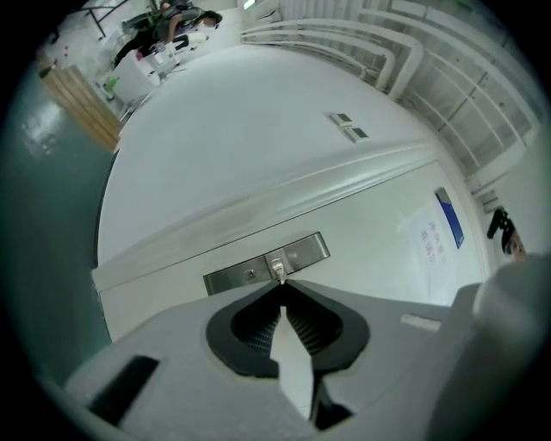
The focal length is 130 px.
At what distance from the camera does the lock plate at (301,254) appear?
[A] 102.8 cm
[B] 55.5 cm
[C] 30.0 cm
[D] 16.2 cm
C
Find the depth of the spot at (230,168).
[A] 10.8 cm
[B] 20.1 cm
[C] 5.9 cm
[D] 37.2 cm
D
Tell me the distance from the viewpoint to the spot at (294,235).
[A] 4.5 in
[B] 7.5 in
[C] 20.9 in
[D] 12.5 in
D
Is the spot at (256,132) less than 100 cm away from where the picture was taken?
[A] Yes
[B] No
A
